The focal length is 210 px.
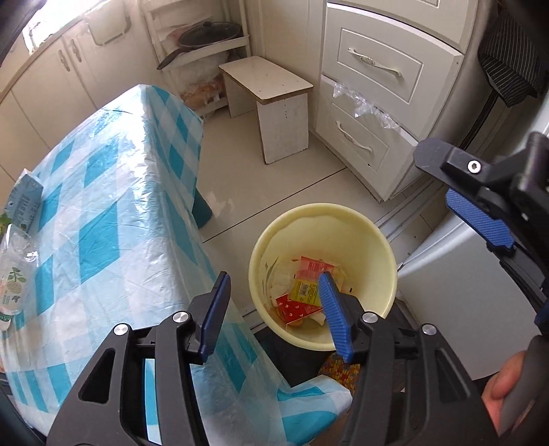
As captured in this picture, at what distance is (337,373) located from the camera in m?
0.362

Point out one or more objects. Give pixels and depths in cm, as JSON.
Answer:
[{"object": "yellow bin", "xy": [323, 220], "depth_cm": 34.0}]

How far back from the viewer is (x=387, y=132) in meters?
0.389

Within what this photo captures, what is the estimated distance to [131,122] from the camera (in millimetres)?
197

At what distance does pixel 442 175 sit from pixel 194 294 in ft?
0.516

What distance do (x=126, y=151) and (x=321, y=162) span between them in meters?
0.631

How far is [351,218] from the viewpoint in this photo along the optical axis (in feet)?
1.046

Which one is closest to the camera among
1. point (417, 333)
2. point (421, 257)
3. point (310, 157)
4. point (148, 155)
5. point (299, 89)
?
point (417, 333)

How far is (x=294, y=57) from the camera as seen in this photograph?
51.2cm

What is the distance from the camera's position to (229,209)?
0.634 metres

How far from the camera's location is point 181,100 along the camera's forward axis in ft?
1.373

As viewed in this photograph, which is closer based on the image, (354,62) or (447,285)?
(447,285)

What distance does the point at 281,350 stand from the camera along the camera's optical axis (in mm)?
441

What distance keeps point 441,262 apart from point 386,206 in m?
0.385

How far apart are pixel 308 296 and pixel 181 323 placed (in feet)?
1.341

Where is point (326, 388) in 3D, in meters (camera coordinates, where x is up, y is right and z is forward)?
(-0.211, 0.068, 0.201)

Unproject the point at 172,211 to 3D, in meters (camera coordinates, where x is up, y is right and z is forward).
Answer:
(0.010, -0.089, 0.171)

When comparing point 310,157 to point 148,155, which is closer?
point 148,155
